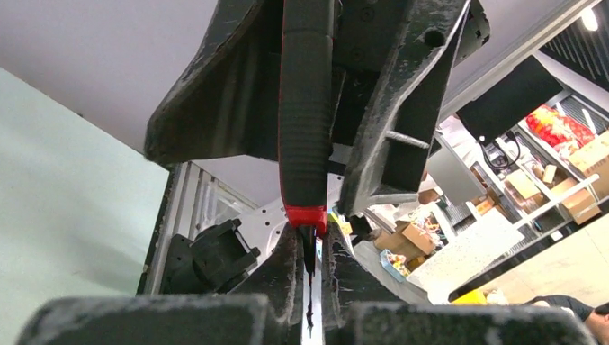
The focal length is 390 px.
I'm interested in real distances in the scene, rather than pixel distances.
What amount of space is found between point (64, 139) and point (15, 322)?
302 millimetres

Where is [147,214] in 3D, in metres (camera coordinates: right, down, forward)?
(-0.255, 0.069, 0.639)

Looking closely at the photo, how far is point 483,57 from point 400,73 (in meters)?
0.714

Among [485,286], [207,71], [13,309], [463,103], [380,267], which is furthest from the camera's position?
[485,286]

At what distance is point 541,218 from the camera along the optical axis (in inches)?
151.80

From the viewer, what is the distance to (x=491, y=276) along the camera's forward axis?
4107 millimetres

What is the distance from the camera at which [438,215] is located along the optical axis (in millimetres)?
4313

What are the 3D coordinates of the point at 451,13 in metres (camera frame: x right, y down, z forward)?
(0.053, -0.057, 0.137)

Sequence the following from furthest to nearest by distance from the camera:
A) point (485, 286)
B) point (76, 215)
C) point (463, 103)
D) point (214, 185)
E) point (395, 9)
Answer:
point (485, 286) > point (214, 185) > point (463, 103) > point (76, 215) > point (395, 9)

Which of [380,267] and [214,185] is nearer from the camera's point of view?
[214,185]

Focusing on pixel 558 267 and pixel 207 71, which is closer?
pixel 207 71

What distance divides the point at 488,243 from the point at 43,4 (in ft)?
13.419

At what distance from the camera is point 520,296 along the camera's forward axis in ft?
13.284

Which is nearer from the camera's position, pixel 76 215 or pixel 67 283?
pixel 67 283

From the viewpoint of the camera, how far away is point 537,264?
3.930 metres

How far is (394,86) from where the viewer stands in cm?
13.0

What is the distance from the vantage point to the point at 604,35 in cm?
353.8

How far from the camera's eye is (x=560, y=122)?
402.2cm

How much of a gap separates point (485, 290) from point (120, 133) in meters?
4.351

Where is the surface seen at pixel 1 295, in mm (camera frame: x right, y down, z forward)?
(-315, 128, 409)

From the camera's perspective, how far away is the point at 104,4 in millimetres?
618

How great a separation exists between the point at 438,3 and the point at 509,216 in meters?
4.324

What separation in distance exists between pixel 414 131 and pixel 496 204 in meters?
4.381
